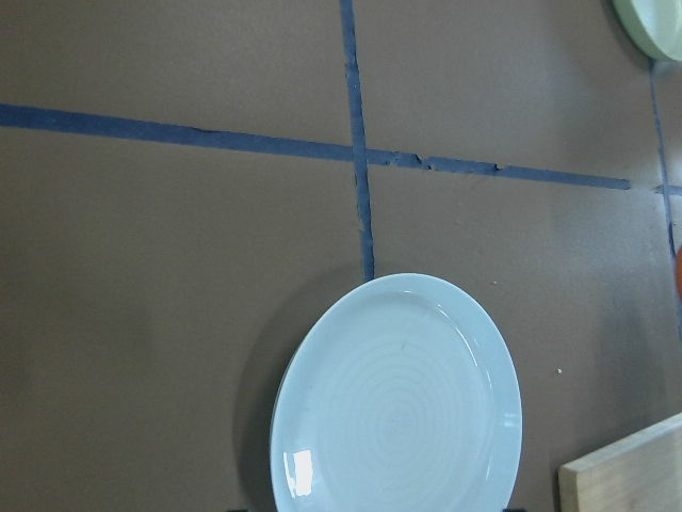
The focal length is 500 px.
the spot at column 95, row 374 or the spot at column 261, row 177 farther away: the spot at column 261, row 177
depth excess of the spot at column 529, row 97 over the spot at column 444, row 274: 7.1 centimetres
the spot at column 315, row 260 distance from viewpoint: 28.9 centimetres
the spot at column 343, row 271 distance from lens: 29.8 centimetres
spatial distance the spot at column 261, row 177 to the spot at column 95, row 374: 12.9 centimetres
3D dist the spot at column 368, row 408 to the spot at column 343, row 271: 8.2 centimetres
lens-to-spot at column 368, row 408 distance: 29.4 centimetres
